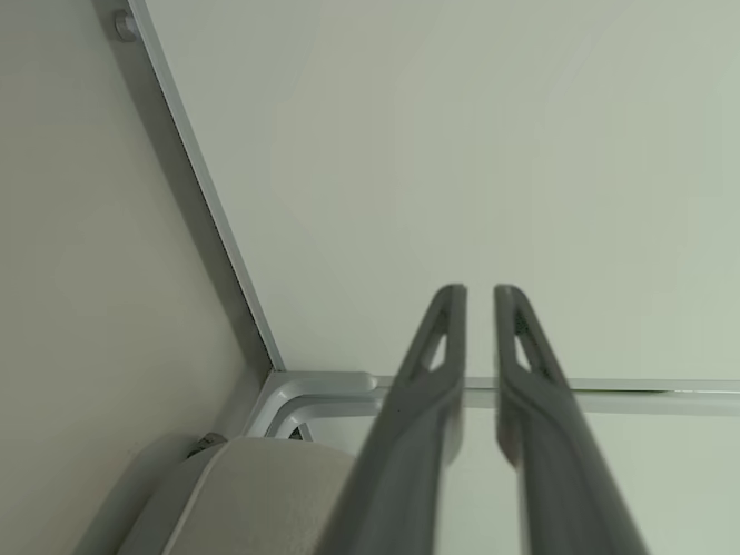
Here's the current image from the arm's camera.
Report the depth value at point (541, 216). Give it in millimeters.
681 millimeters
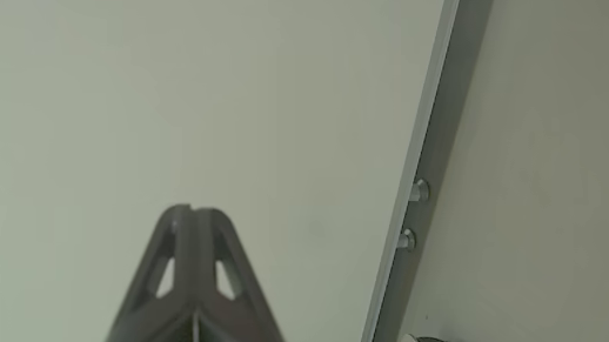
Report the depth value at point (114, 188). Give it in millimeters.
746 millimeters
